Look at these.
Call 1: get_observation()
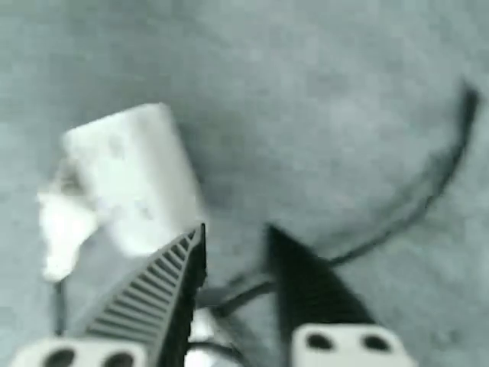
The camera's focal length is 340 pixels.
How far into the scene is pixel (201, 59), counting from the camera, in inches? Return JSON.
{"estimate_in": 4.6}
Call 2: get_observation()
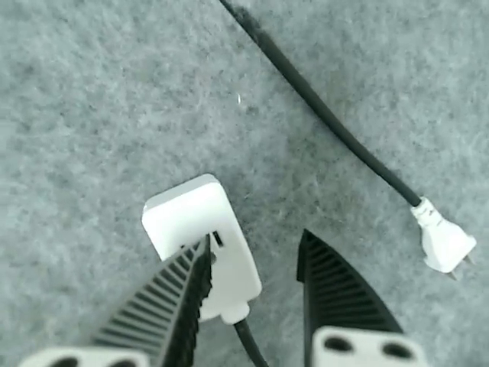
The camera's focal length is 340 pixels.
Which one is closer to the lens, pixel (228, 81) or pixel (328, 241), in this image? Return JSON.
{"estimate": "pixel (228, 81)"}
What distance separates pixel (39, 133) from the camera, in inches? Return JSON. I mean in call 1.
{"estimate_in": 5.3}
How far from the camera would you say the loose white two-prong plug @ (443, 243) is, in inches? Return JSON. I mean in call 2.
{"estimate_in": 6.7}
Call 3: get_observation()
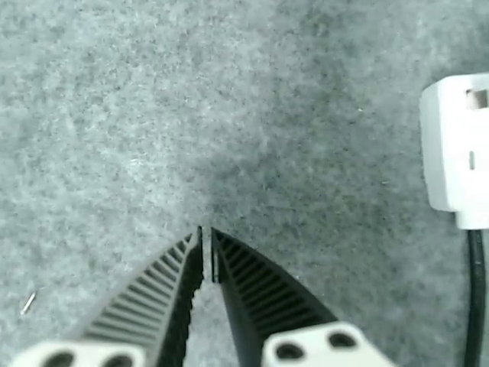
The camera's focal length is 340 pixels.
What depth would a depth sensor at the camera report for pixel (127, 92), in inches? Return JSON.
{"estimate_in": 5.8}
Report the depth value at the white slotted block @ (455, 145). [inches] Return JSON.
{"estimate_in": 4.9}
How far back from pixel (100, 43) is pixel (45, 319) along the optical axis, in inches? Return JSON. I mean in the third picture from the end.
{"estimate_in": 1.7}
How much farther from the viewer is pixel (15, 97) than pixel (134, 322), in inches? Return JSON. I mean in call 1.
{"estimate_in": 2.0}
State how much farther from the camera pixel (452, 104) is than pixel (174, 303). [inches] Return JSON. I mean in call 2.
{"estimate_in": 3.0}
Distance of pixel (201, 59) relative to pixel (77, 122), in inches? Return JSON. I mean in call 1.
{"estimate_in": 2.1}
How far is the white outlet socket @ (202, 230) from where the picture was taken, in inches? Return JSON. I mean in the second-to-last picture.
{"estimate_in": 4.9}
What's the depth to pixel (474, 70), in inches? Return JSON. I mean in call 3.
{"estimate_in": 5.6}
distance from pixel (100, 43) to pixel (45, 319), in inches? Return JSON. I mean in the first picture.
{"estimate_in": 5.1}
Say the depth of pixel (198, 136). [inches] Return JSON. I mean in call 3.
{"estimate_in": 5.7}
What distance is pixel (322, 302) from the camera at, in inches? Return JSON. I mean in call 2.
{"estimate_in": 3.4}
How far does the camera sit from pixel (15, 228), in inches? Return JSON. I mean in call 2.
{"estimate_in": 4.6}
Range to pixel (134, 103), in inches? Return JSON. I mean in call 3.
{"estimate_in": 5.8}
